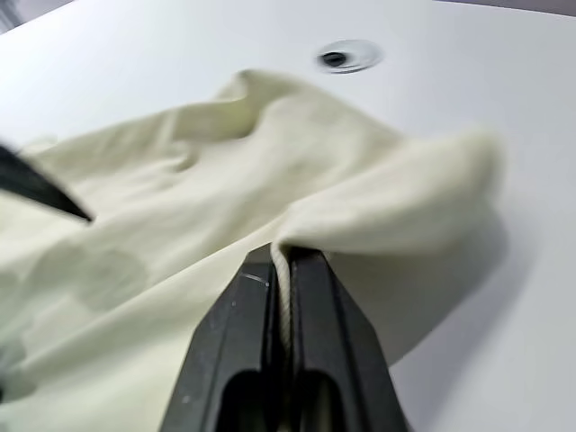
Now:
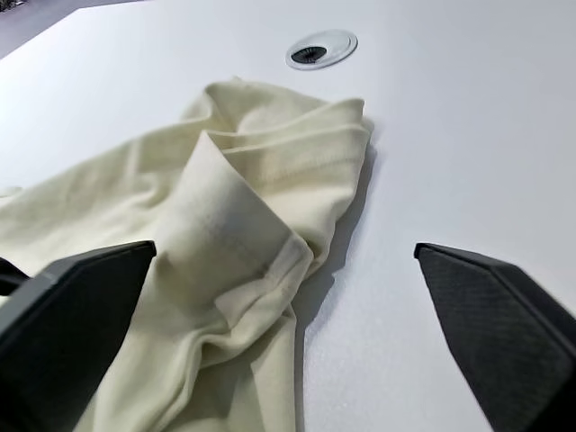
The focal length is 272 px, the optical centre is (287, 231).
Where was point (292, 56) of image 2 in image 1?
[319, 57]
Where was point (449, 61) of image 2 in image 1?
[462, 85]
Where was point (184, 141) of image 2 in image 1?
[215, 117]
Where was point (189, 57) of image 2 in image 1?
[223, 43]
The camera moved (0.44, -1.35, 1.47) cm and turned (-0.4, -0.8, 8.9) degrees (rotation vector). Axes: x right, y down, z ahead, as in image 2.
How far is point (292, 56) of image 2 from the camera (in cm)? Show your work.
In image 1: (319, 57)
Lens distortion: small
With the camera's turn undone = (319, 57) rotated by (0.4, 0.8, -8.9) degrees = (295, 51)
Shift in y = 51 - 56 = -5 px, too small to triangulate
Depth by eye: about 23.0 cm
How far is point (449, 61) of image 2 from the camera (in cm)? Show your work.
In image 1: (462, 85)
Lens distortion: small
With the camera's turn undone = (462, 85) rotated by (0.4, 0.8, -8.9) degrees = (443, 55)
Shift in x = 443 - 449 = -6 px, too small to triangulate
Depth by eye: about 17.9 cm
